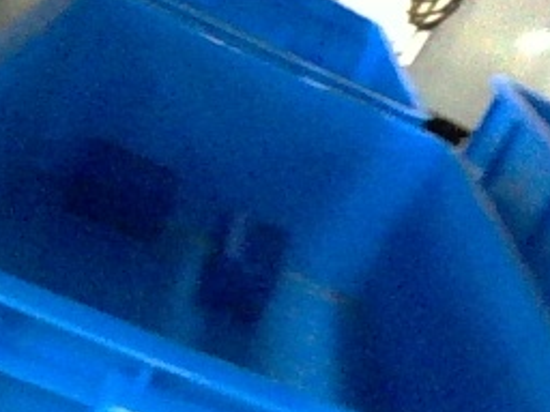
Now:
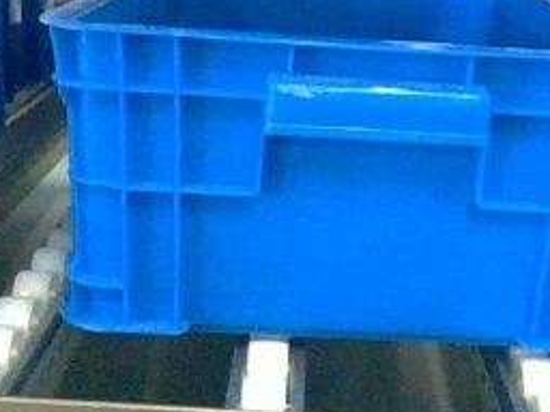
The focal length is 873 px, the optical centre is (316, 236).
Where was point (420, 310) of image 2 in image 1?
out of view
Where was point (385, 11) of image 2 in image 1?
[312, 129]
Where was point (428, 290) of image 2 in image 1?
out of view
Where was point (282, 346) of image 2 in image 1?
out of view
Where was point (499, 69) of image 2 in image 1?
out of view
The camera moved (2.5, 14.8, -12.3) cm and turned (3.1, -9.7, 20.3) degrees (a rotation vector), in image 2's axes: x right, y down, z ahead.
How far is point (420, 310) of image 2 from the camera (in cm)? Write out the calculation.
In image 1: out of view, so can't triangulate
Depth ≈ 46.0 cm
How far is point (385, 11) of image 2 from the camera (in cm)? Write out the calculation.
In image 1: (312, 129)
Lens distortion: small
Corrected for the turn = (312, 129) rotated by (-3.1, 9.7, -20.3) degrees = (429, 157)
Parallax in y = 157 − 11 = 146 px
Pixels from centre = 157 − 236 = -79 px
Depth = (focal length × move down − pixels from centre × move ahead) ÷ parallax = (873 × 14.8 − (-79) × (-12.3)) ÷ 146 = (12920.4 − 971.7) ÷ 146 = 11948.7 ÷ 146 = 81.8 cm
